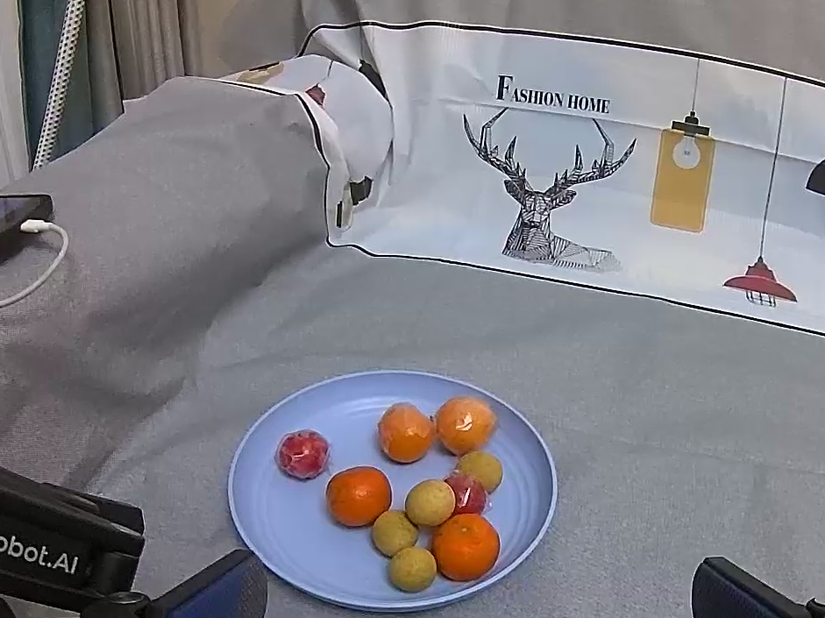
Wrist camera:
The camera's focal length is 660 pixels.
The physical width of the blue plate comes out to 197 mm.
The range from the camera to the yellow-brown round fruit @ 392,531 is 357 mm.
